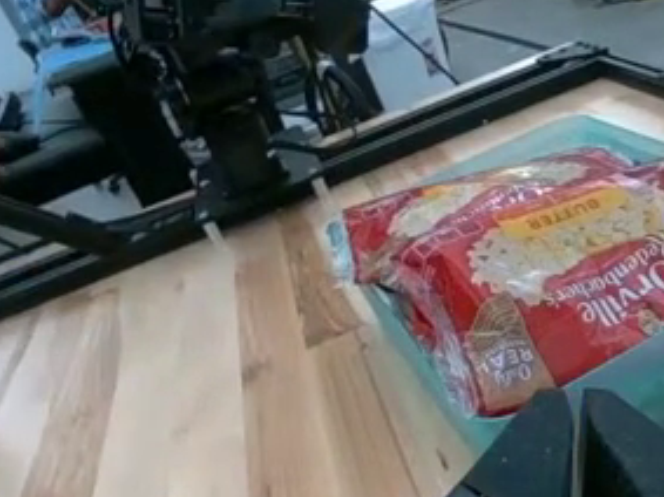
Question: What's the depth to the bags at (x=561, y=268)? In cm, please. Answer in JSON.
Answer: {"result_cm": 31.0}

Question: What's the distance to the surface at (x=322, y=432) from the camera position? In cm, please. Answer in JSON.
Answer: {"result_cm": 41.3}

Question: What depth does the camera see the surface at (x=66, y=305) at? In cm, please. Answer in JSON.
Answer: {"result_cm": 75.8}

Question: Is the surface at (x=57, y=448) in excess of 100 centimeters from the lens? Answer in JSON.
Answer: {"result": false}

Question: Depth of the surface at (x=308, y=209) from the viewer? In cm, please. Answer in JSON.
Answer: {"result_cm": 74.8}

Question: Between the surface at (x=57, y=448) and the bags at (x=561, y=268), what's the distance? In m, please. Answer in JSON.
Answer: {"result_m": 0.353}

